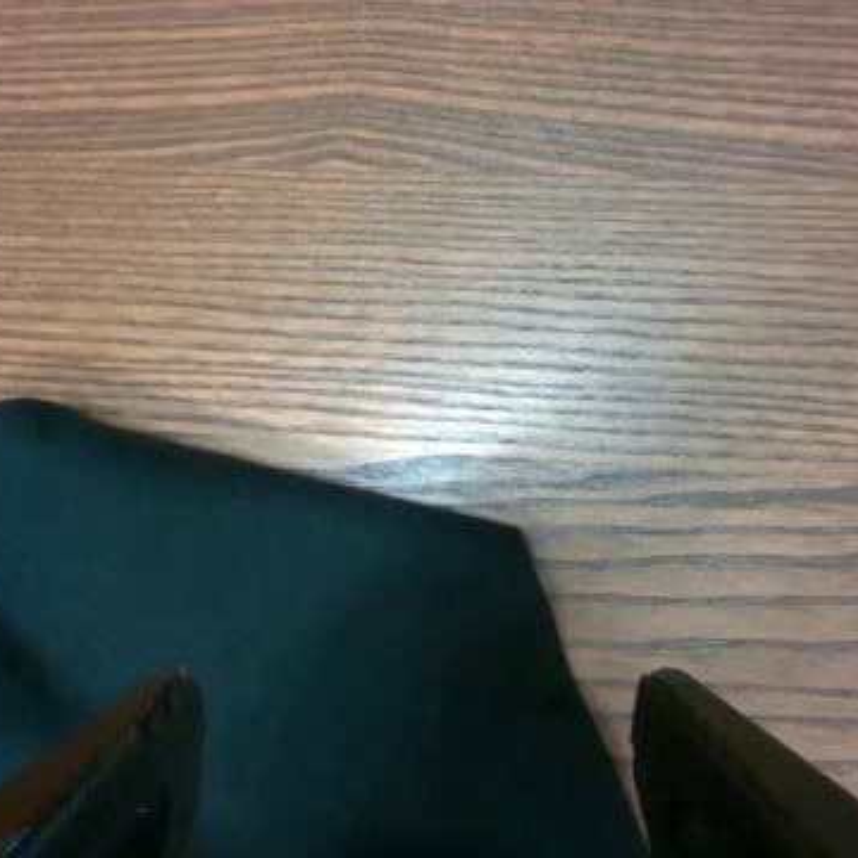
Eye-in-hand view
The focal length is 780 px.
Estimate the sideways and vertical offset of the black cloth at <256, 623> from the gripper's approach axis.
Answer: Move the gripper 0.042 metres to the left and 0.061 metres down.
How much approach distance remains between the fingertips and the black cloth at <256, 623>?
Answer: The black cloth at <256, 623> is 0.092 metres ahead.
